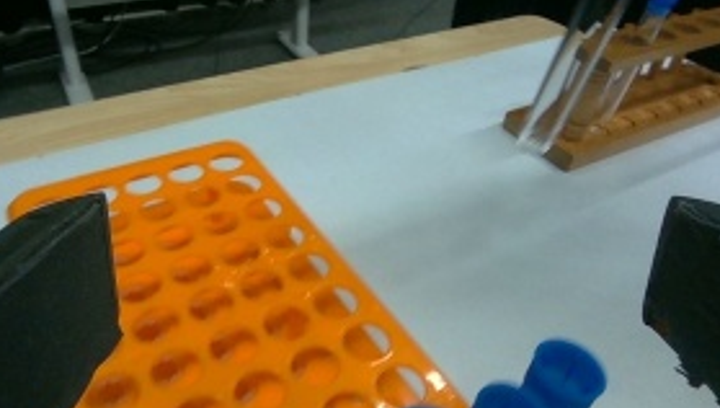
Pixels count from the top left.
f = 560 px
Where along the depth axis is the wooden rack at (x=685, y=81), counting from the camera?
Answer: Roughly 515 millimeters
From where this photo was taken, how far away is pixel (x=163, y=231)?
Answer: Roughly 254 millimeters
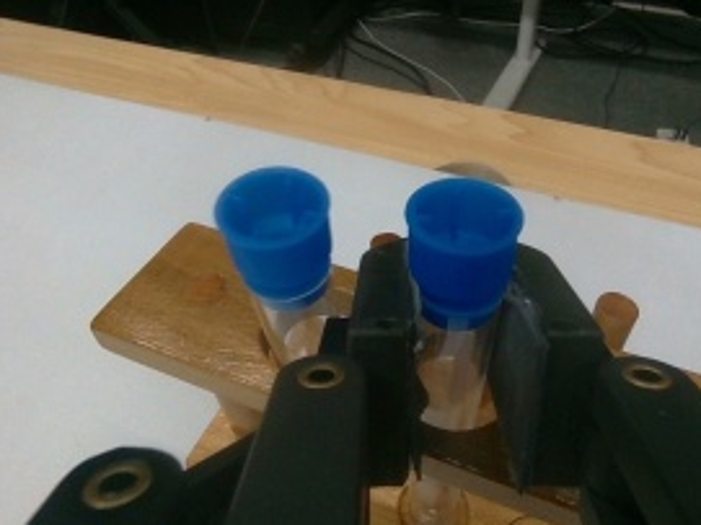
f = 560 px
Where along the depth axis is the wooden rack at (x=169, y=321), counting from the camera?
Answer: Roughly 121 millimeters
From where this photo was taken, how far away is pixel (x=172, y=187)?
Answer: Roughly 291 millimeters
